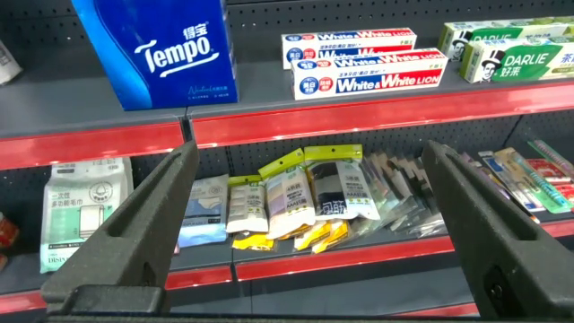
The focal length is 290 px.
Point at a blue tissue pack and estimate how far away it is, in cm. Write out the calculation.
Pixel: (160, 39)
Edges: (98, 55), (231, 46)
Size in pixels = √((231 − 98)² + (55 − 46)²) = 133 px
True size ≈ 16.1 cm
Distance = focal length × true size / size in pixels = 290 × 16.1 / 133 = 35.1 cm
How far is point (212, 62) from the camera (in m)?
0.366
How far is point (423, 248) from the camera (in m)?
0.690
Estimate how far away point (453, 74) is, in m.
0.444
